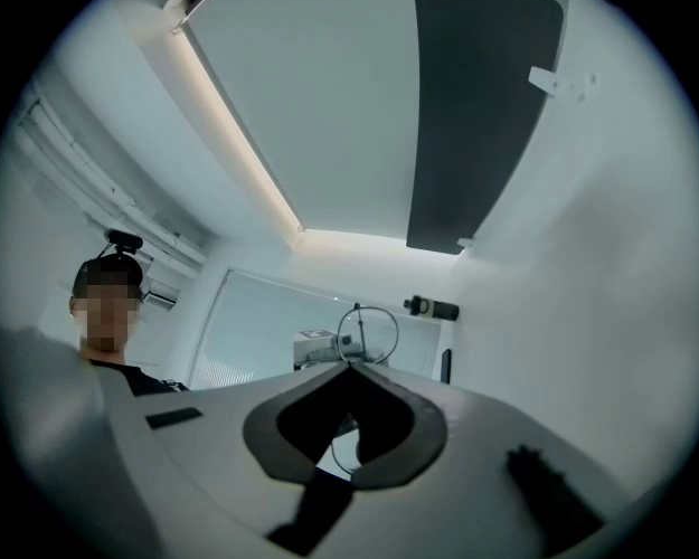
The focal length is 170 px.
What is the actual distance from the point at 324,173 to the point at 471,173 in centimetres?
57.1

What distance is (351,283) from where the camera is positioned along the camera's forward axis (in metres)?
0.96

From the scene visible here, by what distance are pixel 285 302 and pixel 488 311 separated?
3.564 feet

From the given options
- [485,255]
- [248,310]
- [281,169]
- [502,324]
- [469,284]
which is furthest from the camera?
[248,310]

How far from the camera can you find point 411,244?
67.4 centimetres

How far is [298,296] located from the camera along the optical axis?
42.77 inches

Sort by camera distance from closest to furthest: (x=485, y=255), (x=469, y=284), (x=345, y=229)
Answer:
1. (x=485, y=255)
2. (x=469, y=284)
3. (x=345, y=229)

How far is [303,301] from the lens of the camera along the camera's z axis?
1068 mm

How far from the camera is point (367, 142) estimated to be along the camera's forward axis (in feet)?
1.57

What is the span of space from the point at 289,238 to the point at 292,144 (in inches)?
24.90

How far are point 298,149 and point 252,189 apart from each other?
0.34 metres

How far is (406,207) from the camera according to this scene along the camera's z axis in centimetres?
70.6

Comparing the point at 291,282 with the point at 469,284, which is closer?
the point at 469,284

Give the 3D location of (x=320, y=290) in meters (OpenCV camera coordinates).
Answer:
(-0.176, 0.064, 1.011)

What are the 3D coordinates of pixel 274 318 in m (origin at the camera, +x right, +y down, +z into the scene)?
(-0.515, 0.265, 1.092)

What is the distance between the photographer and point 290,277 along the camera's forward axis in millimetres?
1093

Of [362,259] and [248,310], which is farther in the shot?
[248,310]

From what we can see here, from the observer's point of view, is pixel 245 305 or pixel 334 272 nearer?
pixel 334 272

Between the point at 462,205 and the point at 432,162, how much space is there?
0.555ft

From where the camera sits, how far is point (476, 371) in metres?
0.35

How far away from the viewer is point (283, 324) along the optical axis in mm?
1063

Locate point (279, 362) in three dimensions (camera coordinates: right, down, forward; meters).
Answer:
(-0.466, 0.551, 1.007)

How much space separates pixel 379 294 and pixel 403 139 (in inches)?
27.64
